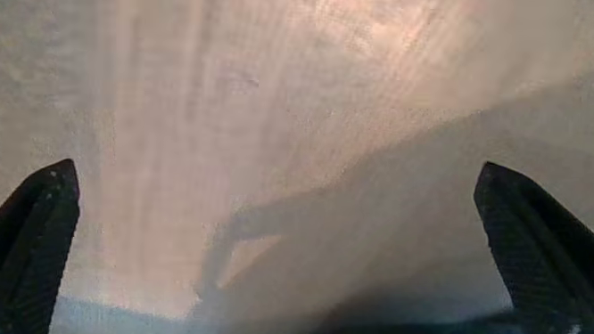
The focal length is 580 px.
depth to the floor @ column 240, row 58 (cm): 34.3
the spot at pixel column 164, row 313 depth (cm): 61.0
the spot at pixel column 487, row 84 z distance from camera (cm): 35.2
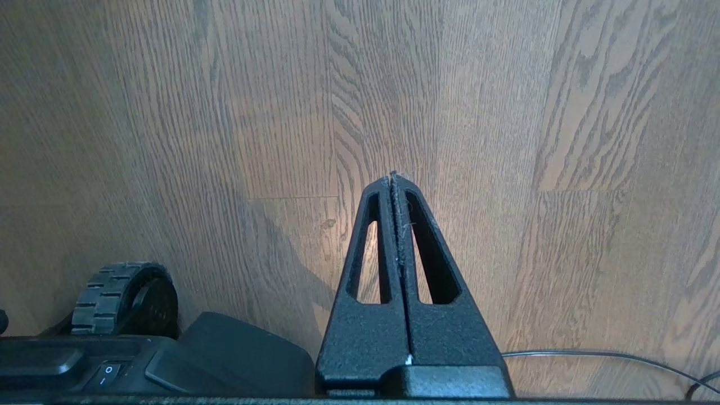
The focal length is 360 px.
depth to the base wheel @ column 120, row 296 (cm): 42.9
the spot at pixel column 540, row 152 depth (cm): 43.9
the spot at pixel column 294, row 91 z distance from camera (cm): 42.3
